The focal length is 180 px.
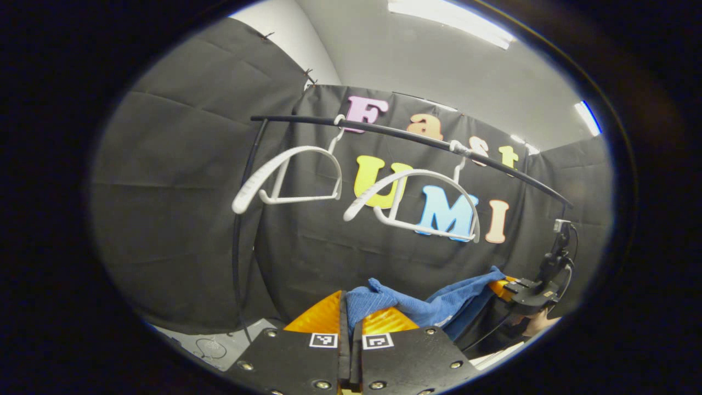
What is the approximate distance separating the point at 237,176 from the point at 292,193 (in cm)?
32.5

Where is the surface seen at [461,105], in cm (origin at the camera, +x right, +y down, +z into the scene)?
(178.6, -173.8, 200.1)

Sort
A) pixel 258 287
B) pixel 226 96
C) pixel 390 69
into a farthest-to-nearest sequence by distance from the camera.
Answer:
pixel 390 69
pixel 258 287
pixel 226 96

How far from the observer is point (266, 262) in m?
0.940

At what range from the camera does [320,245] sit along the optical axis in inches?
35.16

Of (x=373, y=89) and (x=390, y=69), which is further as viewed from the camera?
(x=390, y=69)

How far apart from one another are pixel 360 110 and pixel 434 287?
4.186ft

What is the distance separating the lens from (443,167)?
2.934 ft

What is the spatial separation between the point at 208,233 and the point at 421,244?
105.4 cm

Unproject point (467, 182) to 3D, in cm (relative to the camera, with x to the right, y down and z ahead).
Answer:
(65.8, -10.8, 82.6)

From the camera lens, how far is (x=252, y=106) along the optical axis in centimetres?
70.7

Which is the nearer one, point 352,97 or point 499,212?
point 499,212

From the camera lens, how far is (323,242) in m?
0.892

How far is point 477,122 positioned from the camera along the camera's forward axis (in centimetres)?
89.7

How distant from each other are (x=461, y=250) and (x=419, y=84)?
2635 mm

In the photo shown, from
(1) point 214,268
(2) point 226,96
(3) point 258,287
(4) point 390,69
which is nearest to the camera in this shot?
(2) point 226,96

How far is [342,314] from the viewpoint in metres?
0.084

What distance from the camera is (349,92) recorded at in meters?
1.010

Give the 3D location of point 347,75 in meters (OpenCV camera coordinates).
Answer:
(-0.055, -2.281, 2.165)

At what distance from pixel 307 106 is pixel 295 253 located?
1060mm

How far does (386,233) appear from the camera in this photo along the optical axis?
840mm

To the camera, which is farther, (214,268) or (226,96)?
(214,268)

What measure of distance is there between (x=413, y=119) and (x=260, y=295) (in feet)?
5.493
